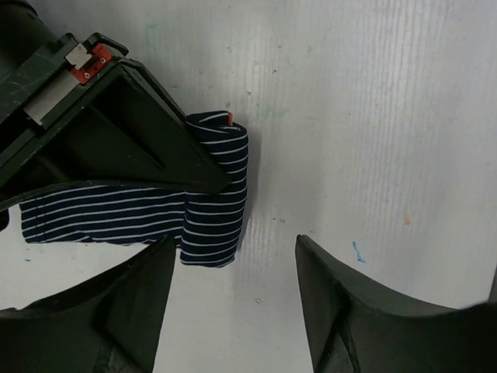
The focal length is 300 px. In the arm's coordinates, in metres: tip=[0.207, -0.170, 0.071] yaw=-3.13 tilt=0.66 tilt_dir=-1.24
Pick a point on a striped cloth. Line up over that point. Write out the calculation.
Striped cloth: pixel (121, 215)
Spot straight below the gripper: (261, 205)
Offset right in the picture ≈ -0.099 m
Offset up in the picture ≈ -0.011 m
Picture right, in the arm's axes = (cos(yaw), sin(yaw)) = (cos(-3.13), sin(-3.13)) = (-1.000, -0.012)
Picture up, in the arm's axes = (-sin(yaw), cos(yaw)) = (0.012, -1.000)
Move = offset right × picture right + offset up × picture up = -0.099 × (-1.000, -0.012) + (-0.011) × (0.012, -1.000) = (0.099, 0.012) m
New position = tip + move = (0.207, -0.170) + (0.099, 0.012) = (0.306, -0.158) m
Length of the move = √(0.099² + 0.012²) = 0.100 m
Lined up before moving (within 0.02 m)? 0.100 ≥ 0.02, so no
